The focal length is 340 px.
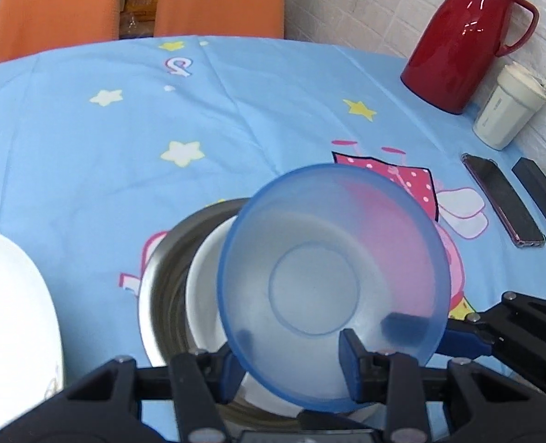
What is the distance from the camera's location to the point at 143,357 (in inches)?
6.93

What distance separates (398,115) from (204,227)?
0.369 metres

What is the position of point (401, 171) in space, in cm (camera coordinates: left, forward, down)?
(-13.8, 35.2, -5.7)

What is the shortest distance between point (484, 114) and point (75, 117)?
0.580 metres

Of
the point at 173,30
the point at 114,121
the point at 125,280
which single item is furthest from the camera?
the point at 173,30

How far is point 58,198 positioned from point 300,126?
25.1 centimetres

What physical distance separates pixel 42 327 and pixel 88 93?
0.944 feet

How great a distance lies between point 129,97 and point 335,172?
291 millimetres

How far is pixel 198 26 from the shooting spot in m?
0.813

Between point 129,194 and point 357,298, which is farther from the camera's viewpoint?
point 129,194

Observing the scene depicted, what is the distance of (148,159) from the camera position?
28.0 cm

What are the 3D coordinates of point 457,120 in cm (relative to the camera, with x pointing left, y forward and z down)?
(-30.9, 51.2, -18.2)

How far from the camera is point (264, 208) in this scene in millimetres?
136

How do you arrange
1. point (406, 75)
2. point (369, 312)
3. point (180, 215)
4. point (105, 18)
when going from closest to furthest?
point (369, 312) < point (180, 215) < point (406, 75) < point (105, 18)

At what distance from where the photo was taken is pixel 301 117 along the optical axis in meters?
0.375

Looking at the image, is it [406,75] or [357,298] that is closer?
[357,298]

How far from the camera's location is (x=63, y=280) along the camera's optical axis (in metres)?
0.194

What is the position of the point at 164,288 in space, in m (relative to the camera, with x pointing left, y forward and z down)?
(0.056, 0.166, 0.033)

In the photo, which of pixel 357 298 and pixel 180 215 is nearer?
pixel 357 298

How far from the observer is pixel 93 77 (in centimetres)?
35.0

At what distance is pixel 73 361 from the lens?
0.163 metres

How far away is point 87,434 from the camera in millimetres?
53

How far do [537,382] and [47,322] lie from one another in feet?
0.740
